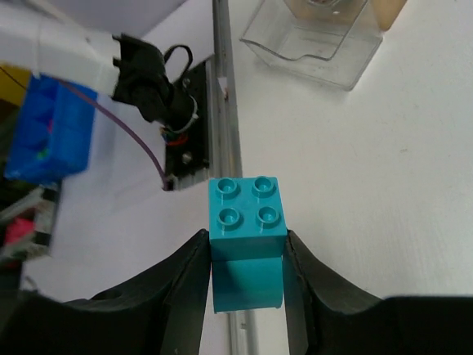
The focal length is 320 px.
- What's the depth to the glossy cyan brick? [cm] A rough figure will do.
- Around 14cm
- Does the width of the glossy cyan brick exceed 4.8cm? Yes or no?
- No
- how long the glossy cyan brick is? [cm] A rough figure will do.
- Around 6cm
